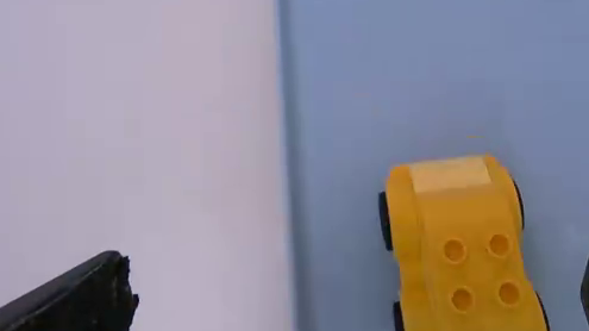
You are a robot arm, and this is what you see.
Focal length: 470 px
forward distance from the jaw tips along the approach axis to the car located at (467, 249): 59 mm
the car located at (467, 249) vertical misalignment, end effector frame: 48 mm down
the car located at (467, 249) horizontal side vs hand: Right
